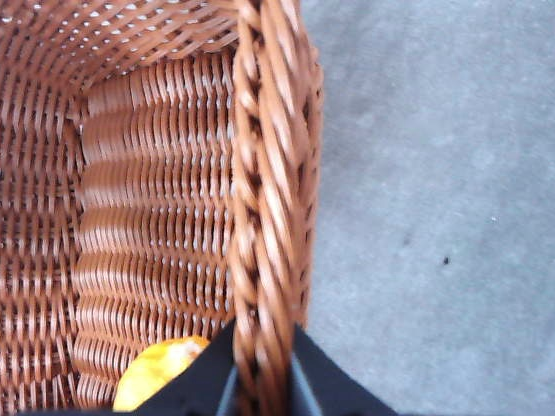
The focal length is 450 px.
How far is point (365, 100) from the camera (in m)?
0.291
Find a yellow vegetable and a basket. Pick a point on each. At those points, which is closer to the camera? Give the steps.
Yellow vegetable: at (167, 359), depth ≈ 17.6 cm
Basket: at (132, 142), depth ≈ 22.6 cm
Compare the depths: 17.6 < 22.6
Closer to the camera: yellow vegetable
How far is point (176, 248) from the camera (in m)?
0.205
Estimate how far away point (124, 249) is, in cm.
22.4
